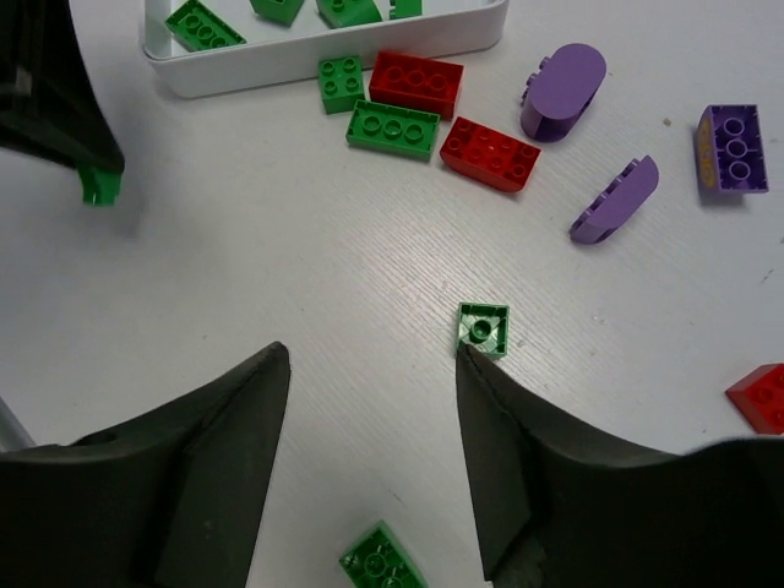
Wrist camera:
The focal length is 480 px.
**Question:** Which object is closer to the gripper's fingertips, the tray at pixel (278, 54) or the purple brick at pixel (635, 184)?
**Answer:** the purple brick

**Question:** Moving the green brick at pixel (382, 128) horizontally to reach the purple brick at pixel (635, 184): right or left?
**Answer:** right

